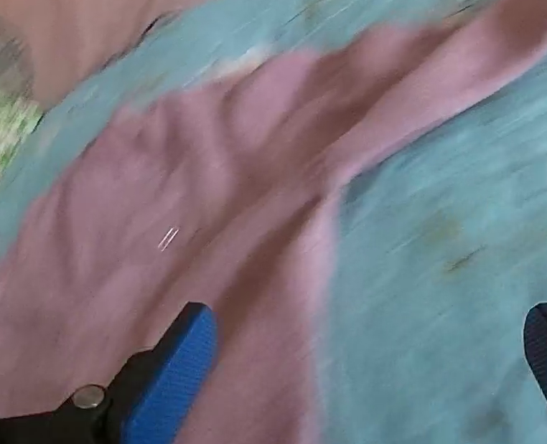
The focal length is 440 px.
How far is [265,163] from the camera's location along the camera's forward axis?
0.299 metres

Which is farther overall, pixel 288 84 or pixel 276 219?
pixel 288 84

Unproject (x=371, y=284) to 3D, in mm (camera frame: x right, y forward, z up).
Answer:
(44, 196, -29)

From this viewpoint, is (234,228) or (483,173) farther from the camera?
(234,228)

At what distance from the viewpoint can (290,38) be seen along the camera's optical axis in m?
0.385

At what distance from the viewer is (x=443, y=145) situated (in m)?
0.222

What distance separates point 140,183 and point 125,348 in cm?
17.0

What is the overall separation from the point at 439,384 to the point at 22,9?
0.697m

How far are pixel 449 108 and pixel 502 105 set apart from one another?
31 millimetres

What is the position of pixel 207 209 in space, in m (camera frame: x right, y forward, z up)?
(-0.048, 0.318, 0.008)

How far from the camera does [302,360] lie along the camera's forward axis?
0.178 meters

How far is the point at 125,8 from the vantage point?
0.537m

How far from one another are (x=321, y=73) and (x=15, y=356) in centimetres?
37.8

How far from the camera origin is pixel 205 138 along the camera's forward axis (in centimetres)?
35.8

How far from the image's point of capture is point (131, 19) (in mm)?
549

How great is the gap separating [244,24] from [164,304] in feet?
1.020

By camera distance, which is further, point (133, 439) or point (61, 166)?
point (61, 166)

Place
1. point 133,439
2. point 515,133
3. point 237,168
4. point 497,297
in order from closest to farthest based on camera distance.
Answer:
point 133,439 < point 497,297 < point 515,133 < point 237,168

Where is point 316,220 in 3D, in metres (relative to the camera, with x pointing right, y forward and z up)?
(0.021, 0.216, 0.001)

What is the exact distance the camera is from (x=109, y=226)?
390 mm

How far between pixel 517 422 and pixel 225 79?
0.373 m

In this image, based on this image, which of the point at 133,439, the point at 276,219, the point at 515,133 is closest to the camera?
the point at 133,439

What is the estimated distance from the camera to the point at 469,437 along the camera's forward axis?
125 millimetres
